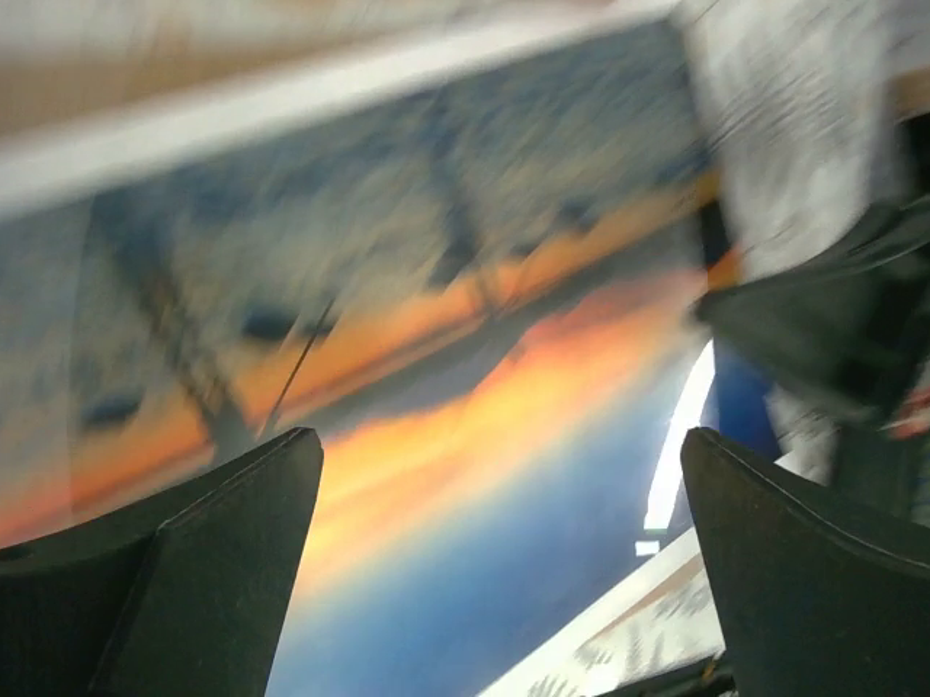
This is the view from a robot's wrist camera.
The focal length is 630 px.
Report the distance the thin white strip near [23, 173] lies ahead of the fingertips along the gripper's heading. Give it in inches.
~3.3 in.

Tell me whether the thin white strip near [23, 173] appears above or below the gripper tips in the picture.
Above.

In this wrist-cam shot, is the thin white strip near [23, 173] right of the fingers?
No.

